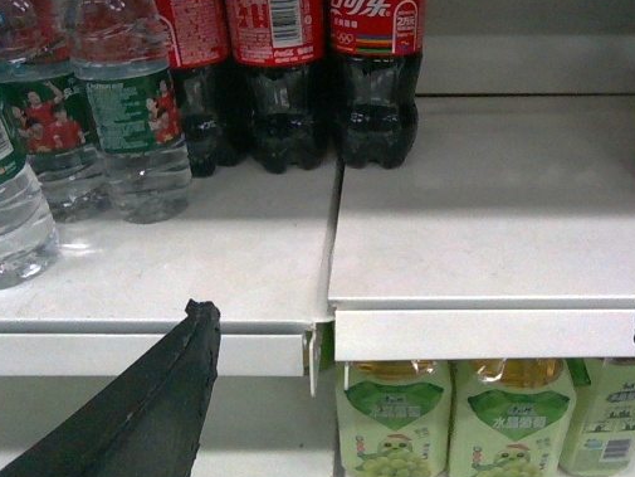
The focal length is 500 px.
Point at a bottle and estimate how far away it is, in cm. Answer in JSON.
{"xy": [117, 37], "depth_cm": 31.9}
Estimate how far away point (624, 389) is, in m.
0.350
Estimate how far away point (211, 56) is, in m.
0.400
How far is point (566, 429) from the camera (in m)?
0.362
